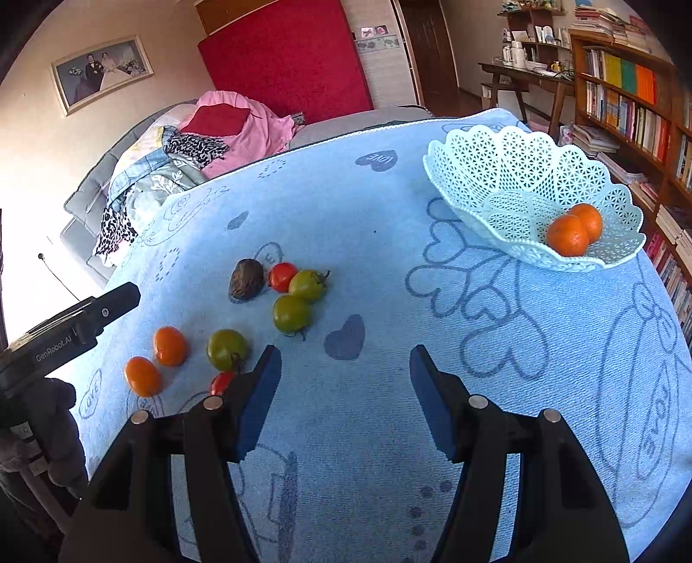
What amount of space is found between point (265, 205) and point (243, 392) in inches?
12.46

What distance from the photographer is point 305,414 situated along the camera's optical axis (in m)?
0.163

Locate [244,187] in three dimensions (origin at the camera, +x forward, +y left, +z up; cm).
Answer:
(42.3, 17.3, 17.0)

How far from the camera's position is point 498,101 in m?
1.816

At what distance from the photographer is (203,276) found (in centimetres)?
28.8

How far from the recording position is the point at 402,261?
0.221m

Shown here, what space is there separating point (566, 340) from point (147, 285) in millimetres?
482

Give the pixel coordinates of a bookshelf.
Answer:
[641, 95]

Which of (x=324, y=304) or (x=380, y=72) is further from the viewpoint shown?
(x=380, y=72)

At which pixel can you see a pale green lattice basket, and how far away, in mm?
(510,172), 237 mm

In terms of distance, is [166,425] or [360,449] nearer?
[166,425]

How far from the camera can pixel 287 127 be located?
1852 millimetres

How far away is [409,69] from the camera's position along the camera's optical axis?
2.355 metres

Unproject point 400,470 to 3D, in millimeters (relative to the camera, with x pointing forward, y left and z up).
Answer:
(123, -33, -107)

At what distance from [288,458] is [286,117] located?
234.5cm

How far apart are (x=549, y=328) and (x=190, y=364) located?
11.69 inches

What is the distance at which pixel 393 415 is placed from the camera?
14.7 centimetres

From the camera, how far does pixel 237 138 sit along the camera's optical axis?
132.2 centimetres

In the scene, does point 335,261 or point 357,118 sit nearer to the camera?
point 335,261
